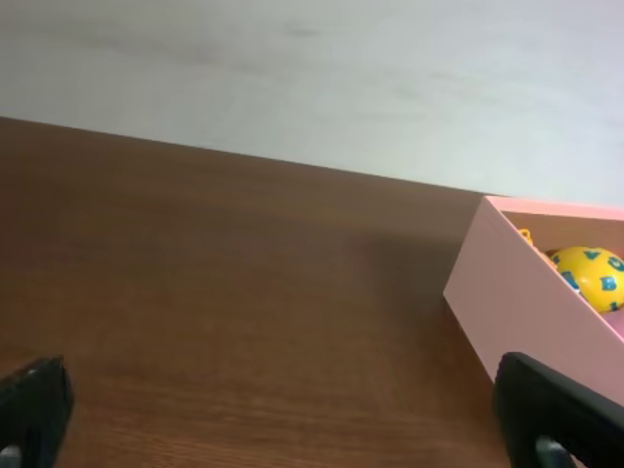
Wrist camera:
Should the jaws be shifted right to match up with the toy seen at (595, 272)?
Yes.
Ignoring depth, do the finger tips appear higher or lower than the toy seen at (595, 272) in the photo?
Lower.
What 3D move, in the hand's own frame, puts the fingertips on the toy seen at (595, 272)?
Right by 242 mm, then down by 118 mm, then forward by 224 mm.
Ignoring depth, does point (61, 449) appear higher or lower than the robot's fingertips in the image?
Lower.
